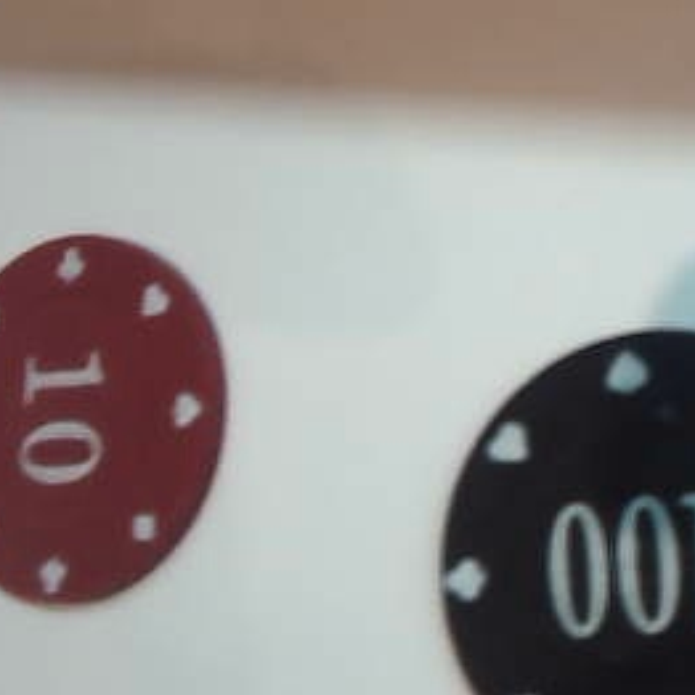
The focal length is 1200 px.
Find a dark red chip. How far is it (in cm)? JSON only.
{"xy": [80, 378], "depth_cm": 12.9}
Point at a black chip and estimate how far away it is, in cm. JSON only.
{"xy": [669, 550], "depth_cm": 10.3}
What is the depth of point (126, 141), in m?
0.131
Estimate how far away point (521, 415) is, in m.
0.109
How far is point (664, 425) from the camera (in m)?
0.104
